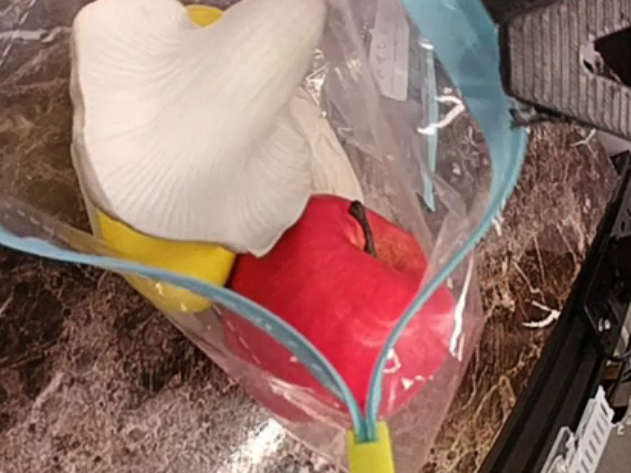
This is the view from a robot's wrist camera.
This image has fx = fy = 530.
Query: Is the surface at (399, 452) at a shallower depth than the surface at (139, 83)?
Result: no
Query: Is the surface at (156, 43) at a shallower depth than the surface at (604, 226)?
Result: yes
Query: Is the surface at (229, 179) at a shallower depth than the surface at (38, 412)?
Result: yes
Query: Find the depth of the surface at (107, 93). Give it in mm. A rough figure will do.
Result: approx. 119 mm
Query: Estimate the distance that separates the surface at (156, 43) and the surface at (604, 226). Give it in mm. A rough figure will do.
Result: approx. 495 mm
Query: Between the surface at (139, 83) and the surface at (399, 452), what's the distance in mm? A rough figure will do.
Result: approx. 228 mm
